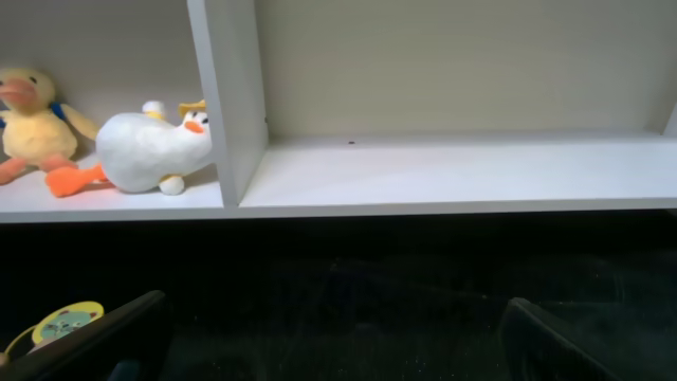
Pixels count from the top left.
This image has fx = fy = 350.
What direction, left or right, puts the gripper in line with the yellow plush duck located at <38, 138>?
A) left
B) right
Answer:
A)
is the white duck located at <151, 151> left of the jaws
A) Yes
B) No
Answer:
A)
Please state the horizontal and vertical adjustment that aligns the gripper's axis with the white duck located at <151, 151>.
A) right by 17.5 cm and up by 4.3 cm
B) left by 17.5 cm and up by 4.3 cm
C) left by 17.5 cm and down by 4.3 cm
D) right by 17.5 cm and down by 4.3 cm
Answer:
C)
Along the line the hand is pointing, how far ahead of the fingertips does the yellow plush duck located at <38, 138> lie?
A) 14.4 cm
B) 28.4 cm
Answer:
B)
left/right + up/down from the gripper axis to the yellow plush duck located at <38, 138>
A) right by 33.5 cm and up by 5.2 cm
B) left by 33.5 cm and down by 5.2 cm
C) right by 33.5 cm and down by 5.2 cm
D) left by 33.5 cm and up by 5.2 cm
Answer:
B)
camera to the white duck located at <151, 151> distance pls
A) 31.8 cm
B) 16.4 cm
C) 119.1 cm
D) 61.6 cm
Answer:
A)
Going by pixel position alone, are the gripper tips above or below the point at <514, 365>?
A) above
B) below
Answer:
A)
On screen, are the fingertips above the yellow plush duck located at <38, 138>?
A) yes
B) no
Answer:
B)
